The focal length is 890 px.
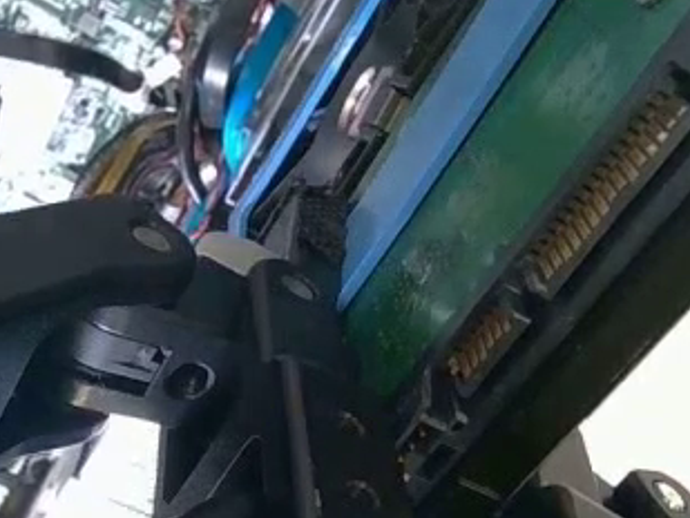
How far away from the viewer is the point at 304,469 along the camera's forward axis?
0.080m

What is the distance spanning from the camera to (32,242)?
9.3 cm

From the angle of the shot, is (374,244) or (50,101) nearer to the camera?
(374,244)

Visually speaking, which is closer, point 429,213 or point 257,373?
point 257,373

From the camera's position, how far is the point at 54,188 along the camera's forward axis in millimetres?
376

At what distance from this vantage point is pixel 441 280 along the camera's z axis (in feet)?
0.362

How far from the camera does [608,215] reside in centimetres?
9.3

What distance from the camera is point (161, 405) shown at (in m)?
0.105

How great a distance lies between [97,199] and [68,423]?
1.05 inches

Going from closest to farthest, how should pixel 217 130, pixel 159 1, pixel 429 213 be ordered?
pixel 429 213 < pixel 217 130 < pixel 159 1

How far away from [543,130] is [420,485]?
0.147 ft

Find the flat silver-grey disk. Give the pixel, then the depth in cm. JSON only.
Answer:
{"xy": [521, 202], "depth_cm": 10.2}

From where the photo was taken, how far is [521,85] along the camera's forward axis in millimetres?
113

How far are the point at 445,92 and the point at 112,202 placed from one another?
5.0cm

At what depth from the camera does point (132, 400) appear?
10.4 centimetres

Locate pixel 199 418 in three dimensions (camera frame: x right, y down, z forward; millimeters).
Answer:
(-18, 20, 107)

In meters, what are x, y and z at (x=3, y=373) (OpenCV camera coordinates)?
(-0.036, 0.012, 0.091)
